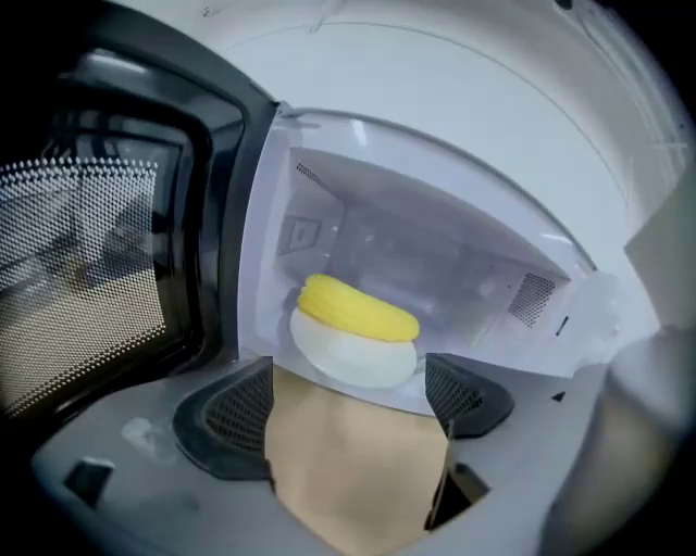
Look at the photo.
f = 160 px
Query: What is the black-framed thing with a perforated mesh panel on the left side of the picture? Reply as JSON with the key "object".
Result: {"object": "open microwave door"}
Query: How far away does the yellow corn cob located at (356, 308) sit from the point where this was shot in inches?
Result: 6.4 in
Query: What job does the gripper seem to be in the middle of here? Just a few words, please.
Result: Microwaving food
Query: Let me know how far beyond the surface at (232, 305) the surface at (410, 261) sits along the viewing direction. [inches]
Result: 9.4 in
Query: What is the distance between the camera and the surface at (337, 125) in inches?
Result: 3.1 in
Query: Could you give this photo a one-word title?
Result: Corn
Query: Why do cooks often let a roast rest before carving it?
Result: Resting lets the juices redistribute so the meat stays moist when it is sliced.
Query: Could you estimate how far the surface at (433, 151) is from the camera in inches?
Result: 2.9 in
